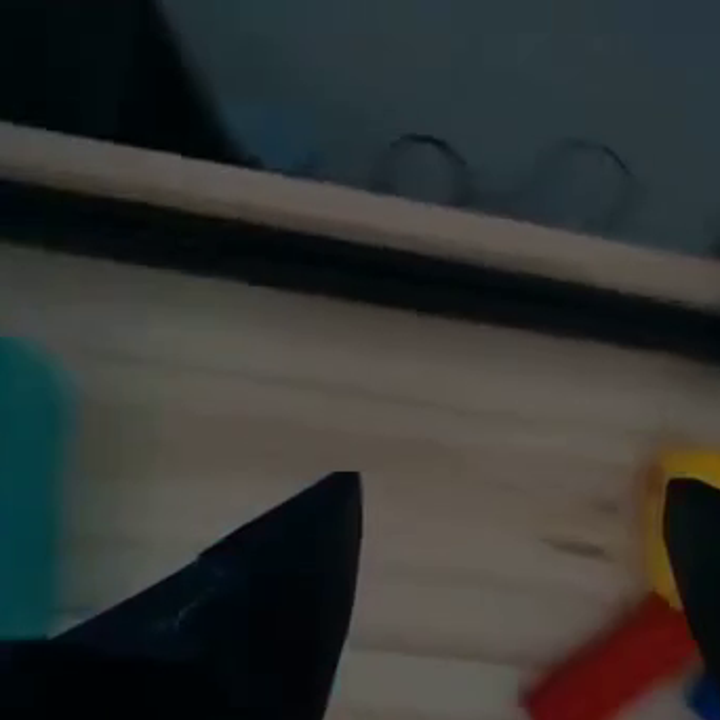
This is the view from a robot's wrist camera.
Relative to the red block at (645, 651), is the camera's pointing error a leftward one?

Yes

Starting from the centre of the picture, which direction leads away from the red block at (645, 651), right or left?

Left

